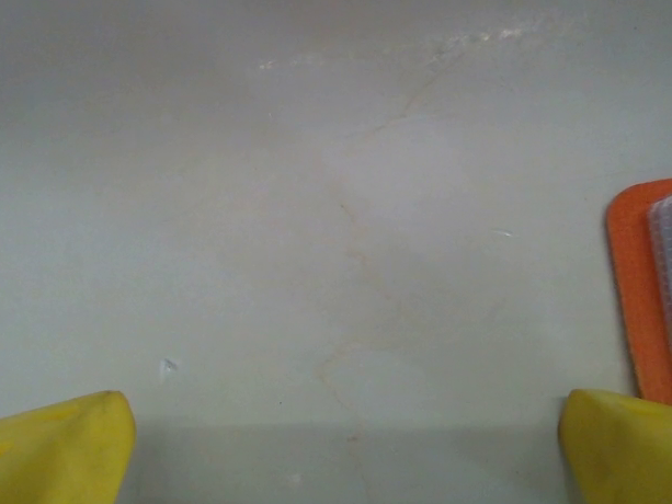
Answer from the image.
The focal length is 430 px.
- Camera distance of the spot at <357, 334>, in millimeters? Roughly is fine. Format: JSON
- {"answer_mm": 102}
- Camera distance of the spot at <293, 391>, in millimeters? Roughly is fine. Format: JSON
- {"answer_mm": 104}
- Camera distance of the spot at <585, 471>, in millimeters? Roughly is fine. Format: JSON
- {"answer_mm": 85}
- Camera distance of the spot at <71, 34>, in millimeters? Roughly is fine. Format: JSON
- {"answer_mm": 118}
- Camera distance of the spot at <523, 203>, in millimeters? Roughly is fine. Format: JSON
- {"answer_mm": 96}
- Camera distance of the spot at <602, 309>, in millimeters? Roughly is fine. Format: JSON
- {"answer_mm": 92}
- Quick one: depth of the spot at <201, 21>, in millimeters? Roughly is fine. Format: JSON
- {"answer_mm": 112}
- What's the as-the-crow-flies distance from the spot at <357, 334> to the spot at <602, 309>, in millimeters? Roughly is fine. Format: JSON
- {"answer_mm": 54}
